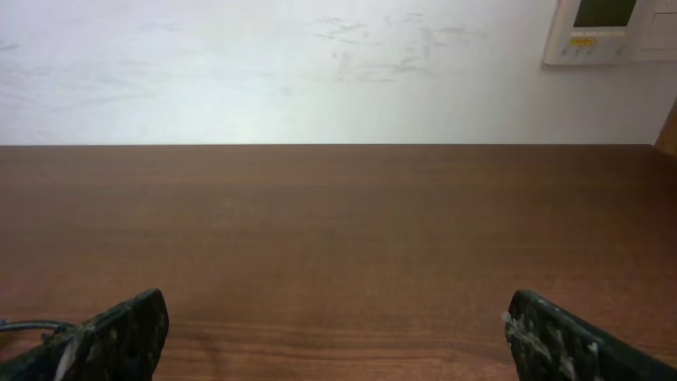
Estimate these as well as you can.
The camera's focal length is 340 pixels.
Tell me how far it is between point (256, 298) and point (133, 82). I need it in centimetres. Roughly is fine.
Answer:
47 centimetres
Looking at this photo, is point (256, 298) or point (116, 36) farther from where the picture was taken?
Answer:
point (116, 36)
Point (639, 113) and point (184, 355): which one is nearer to the camera?
Answer:
point (184, 355)
If you measured from the camera, would point (133, 82) or point (442, 256) be closer?
Answer:
point (442, 256)
What's the camera depth reading for point (549, 80)? I need it in centimetres. Roughly is fine.
Answer:
57 centimetres
What's the distance between point (116, 36) and point (184, 355)? I need it in centimetres. Roughly is fine.
Answer:
51 centimetres
